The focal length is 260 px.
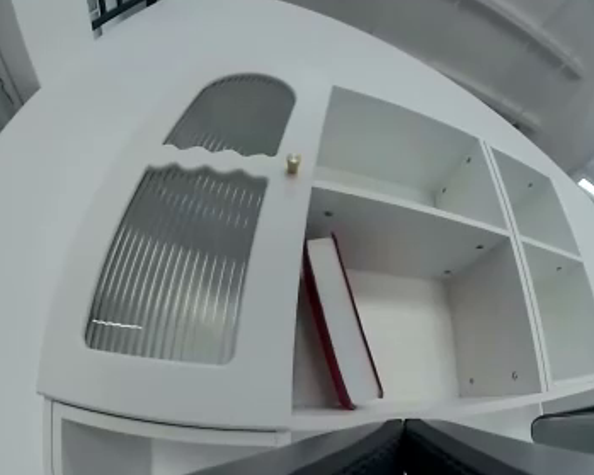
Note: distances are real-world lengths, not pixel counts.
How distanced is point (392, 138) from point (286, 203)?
426 mm

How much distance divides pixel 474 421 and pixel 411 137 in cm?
73.1

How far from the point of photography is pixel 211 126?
0.444 m

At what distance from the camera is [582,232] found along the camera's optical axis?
827 millimetres

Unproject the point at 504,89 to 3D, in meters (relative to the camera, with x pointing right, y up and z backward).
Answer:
(2.960, 2.611, -3.068)

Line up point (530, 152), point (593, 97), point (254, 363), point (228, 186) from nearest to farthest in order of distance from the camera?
1. point (254, 363)
2. point (228, 186)
3. point (530, 152)
4. point (593, 97)

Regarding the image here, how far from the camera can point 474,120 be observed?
1147mm

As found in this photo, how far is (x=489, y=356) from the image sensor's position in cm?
36.7

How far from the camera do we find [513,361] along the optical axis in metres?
0.302

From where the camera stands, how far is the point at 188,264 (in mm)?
313

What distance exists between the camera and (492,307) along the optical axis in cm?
39.2

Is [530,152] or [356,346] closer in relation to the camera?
[356,346]

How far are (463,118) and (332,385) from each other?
1.380m

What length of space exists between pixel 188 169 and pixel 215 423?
318 millimetres

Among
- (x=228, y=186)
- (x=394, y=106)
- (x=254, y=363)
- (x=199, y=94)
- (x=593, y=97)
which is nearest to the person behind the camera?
(x=254, y=363)

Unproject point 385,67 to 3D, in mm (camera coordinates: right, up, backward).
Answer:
(396, 940, -1271)

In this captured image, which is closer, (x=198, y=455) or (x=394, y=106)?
(x=198, y=455)

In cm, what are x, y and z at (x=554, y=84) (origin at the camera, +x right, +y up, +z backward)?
(356.6, 275.3, -253.8)

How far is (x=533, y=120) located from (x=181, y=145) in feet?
17.010

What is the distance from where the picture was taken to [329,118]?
24.61 inches

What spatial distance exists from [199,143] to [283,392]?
37.0 centimetres

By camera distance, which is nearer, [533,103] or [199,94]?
[199,94]

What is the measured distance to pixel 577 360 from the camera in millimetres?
314
